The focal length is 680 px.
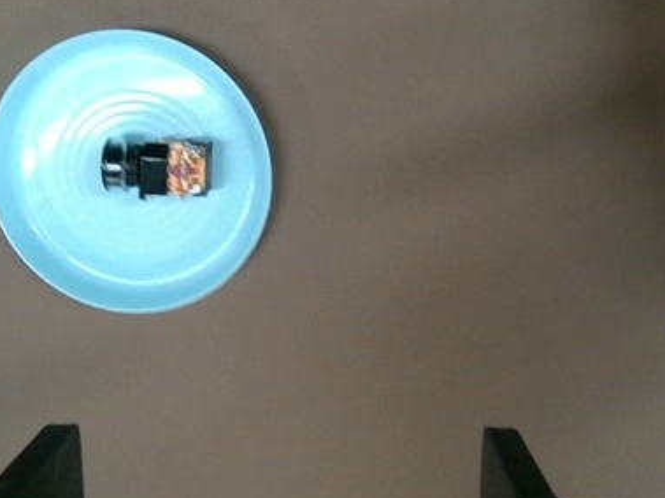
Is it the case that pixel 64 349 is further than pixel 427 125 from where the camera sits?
Yes

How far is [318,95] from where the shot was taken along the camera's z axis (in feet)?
1.452

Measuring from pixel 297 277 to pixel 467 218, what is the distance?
0.124m

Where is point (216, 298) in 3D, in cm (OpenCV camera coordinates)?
(-8.1, 3.5, 47.9)

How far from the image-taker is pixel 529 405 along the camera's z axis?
1.656 ft

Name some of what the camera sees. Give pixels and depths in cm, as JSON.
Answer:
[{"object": "orange switch", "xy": [164, 169], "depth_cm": 42.6}, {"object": "blue plate", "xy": [57, 228], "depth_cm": 45.7}]

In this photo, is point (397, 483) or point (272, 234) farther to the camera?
point (397, 483)

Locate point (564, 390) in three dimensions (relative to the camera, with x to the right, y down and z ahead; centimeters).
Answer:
(16.8, 10.2, 50.2)

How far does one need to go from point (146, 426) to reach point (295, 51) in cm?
29.0

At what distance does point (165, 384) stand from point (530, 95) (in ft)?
1.065

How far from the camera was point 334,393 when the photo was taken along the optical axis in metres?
0.500

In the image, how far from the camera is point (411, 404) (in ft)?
1.650

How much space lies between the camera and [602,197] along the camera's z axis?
46.4 centimetres

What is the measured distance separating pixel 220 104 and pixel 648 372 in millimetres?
359

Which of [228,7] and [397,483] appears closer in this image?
[228,7]

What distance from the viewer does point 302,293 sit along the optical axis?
0.479 m

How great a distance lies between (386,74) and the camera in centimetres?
43.9

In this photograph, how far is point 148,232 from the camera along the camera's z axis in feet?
1.510
